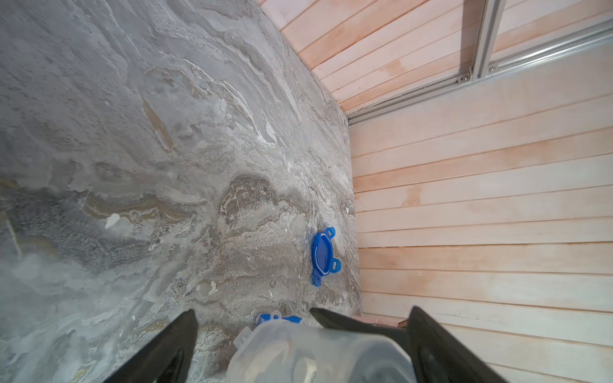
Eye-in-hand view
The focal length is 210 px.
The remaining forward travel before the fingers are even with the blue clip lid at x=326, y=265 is 0.295 meters.
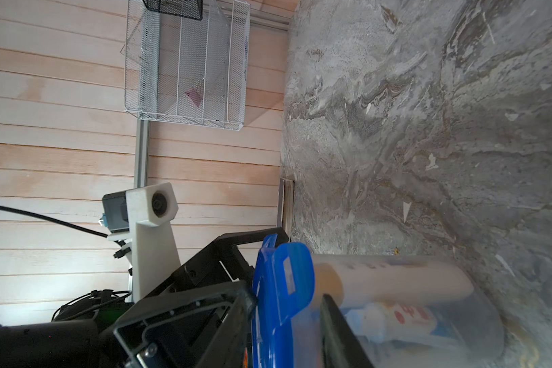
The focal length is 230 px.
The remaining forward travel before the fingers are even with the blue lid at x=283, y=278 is 0.015 meters.
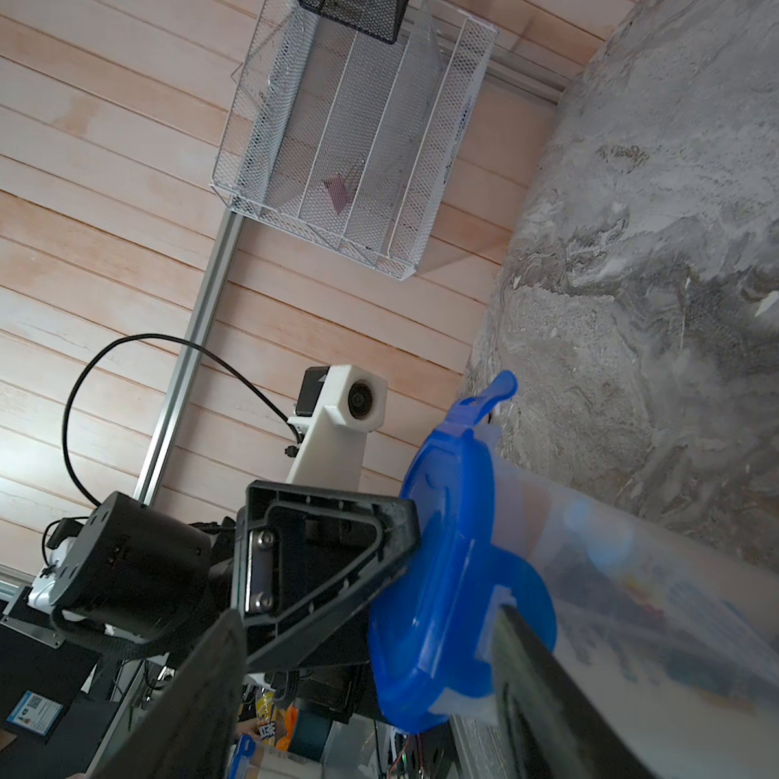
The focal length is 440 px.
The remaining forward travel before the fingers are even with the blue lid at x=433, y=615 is 0.014 meters.
